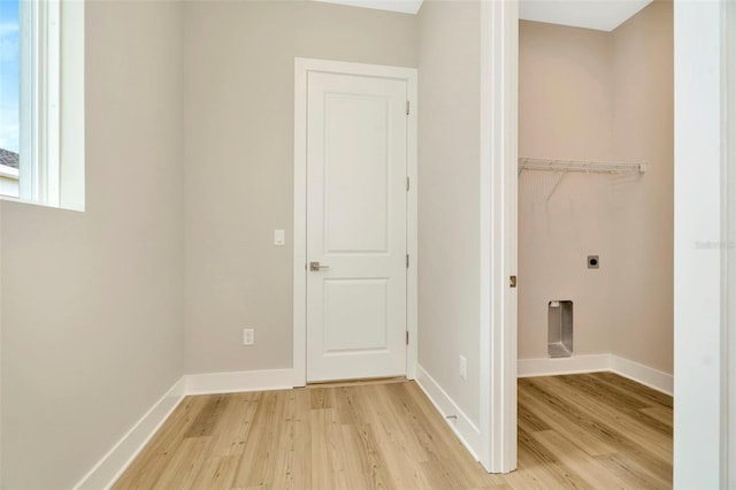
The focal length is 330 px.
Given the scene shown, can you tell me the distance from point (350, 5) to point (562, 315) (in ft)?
10.0

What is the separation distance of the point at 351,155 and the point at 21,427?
86.3 inches

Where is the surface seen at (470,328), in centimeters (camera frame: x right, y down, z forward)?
(54, 44, 172)

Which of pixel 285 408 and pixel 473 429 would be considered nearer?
pixel 473 429

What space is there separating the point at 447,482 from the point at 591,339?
2056 millimetres

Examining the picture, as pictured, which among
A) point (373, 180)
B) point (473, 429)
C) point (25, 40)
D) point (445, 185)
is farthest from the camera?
point (373, 180)

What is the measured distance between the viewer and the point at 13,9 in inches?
45.2

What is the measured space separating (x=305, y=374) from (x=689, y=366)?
2202 mm

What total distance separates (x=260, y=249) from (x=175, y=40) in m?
1.50

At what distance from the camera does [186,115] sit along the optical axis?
233 centimetres

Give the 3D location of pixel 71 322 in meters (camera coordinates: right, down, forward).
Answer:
(-1.11, 0.29, 1.23)

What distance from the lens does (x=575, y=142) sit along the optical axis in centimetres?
274

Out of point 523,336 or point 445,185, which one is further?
point 523,336

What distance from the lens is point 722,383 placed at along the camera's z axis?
71cm

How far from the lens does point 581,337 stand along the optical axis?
2762 millimetres

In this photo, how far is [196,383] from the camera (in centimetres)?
234

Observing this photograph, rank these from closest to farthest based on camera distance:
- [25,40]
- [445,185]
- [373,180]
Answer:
[25,40] < [445,185] < [373,180]

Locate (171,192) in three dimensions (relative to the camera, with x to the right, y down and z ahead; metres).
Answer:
(-1.28, -0.34, 2.14)

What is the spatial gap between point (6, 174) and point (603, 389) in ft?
11.4

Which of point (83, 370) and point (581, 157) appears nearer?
point (83, 370)

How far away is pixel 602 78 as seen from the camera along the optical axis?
2775 millimetres

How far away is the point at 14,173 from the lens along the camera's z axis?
1.14 metres

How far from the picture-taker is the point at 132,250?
5.48 ft
